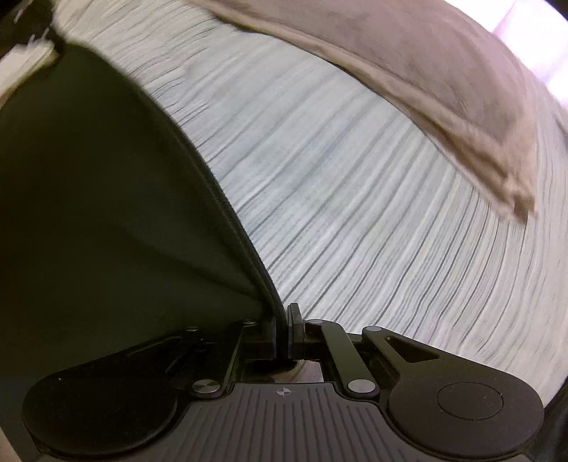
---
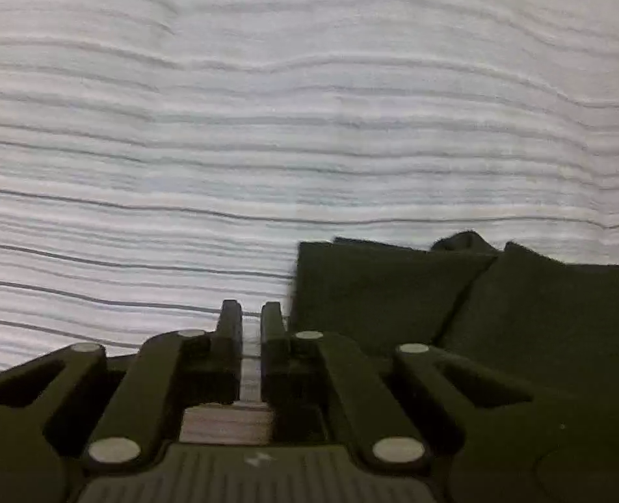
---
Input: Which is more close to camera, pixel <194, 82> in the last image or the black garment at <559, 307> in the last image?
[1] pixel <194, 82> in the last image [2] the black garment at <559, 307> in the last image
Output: [2] the black garment at <559, 307> in the last image
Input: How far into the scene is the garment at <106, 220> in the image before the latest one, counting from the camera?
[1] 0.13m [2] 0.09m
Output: [1] 0.13m
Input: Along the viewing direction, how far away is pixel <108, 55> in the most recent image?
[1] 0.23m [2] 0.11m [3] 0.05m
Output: [1] 0.23m
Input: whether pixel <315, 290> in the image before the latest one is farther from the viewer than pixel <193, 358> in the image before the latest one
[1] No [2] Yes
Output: [2] Yes
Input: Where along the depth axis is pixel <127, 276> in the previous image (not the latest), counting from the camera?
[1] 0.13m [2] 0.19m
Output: [1] 0.13m
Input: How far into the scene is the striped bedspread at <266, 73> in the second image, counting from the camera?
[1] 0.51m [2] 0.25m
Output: [2] 0.25m
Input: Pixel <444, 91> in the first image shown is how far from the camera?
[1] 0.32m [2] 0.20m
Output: [2] 0.20m
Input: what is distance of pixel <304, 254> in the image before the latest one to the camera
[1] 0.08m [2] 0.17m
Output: [2] 0.17m
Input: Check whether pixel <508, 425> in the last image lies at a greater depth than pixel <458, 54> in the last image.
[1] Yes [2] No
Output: [2] No
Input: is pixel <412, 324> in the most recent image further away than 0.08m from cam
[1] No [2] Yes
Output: [2] Yes
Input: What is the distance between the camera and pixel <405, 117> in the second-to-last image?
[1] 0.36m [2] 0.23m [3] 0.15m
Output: [2] 0.23m
